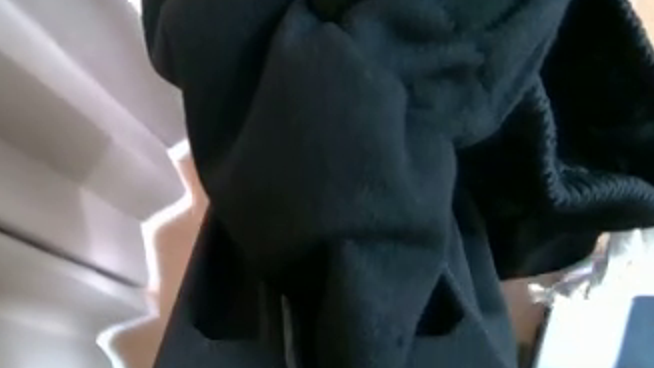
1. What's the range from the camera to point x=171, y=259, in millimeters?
1401
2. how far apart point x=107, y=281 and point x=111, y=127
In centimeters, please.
29.3
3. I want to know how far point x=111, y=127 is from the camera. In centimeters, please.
110.2
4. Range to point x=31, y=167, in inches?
36.2
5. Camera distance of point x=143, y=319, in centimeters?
135.2
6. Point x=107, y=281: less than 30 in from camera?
nope
